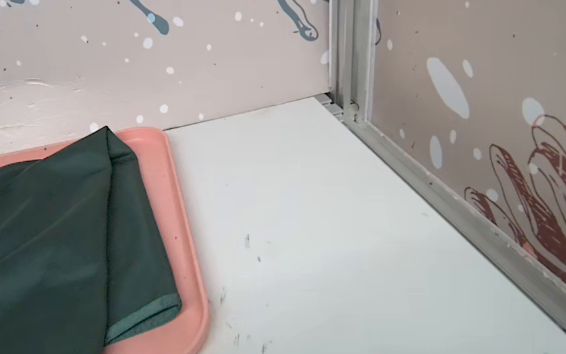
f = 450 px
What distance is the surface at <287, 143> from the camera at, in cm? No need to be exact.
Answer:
43 centimetres
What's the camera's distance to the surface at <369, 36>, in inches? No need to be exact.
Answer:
20 inches
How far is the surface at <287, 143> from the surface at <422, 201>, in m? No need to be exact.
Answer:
0.14 metres
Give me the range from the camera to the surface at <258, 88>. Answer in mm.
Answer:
542 millimetres
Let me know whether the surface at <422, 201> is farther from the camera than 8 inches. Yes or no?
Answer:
yes
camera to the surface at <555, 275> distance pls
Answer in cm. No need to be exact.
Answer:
35 centimetres
